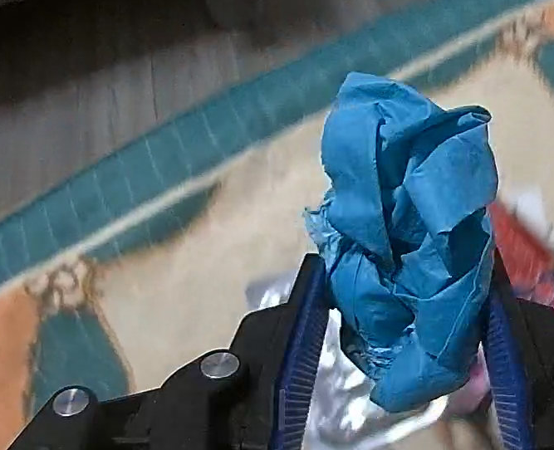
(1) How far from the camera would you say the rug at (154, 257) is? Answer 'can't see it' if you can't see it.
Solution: 0.277 m
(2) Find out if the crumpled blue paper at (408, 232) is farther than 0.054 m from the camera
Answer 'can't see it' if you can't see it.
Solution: yes
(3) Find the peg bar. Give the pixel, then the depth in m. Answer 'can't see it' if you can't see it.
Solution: can't see it
